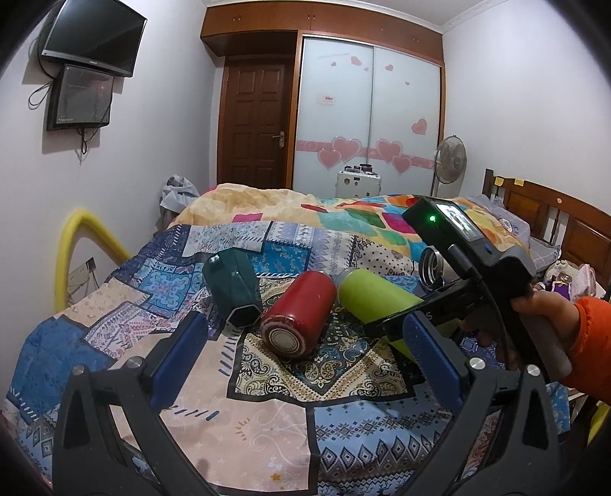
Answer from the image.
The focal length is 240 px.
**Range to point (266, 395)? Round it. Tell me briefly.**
It's about 0.17 metres away.

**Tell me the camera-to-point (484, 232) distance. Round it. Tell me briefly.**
0.81 metres.

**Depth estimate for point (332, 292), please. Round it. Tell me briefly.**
Somewhere near 0.28 metres.

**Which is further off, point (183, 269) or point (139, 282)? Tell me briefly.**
Looks like point (183, 269).

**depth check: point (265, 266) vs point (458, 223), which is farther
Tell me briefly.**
It would be point (265, 266).

